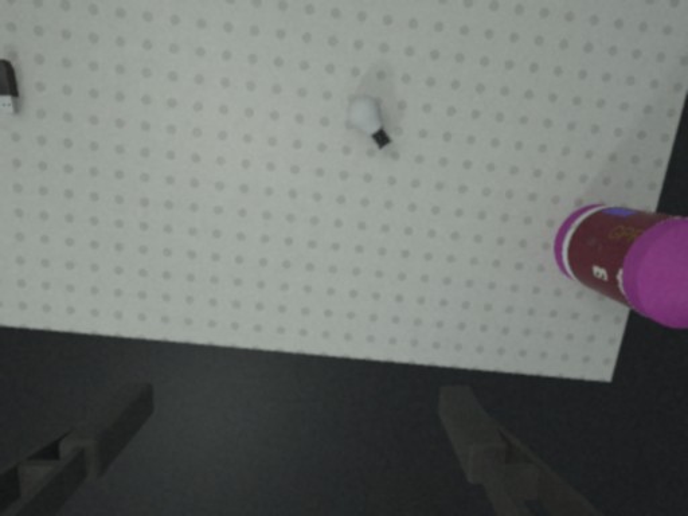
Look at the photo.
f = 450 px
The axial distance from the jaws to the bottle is 181 mm.
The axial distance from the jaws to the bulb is 242 mm.
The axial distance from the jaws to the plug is 249 mm.
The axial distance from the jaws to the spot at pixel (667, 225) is 176 mm.
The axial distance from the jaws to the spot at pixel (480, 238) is 273 mm.
